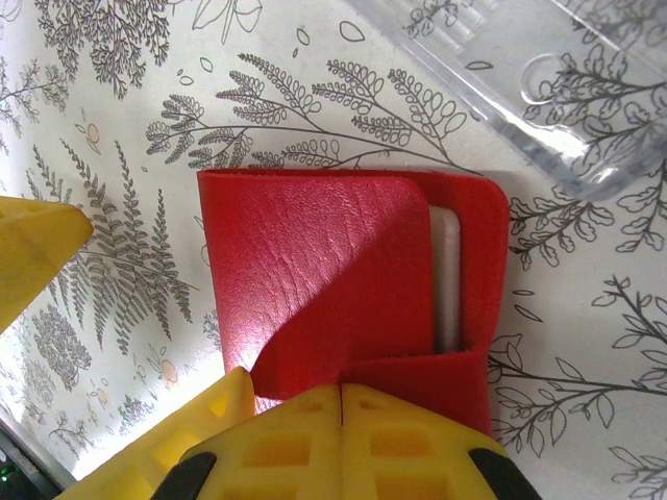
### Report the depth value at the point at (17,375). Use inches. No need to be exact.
12in

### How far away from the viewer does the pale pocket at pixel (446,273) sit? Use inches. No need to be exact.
3in

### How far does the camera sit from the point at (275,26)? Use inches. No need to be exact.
4in

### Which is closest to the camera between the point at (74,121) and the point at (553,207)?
the point at (553,207)

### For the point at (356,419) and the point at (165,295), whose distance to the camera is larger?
the point at (165,295)

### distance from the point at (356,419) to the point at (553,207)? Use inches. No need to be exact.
2in

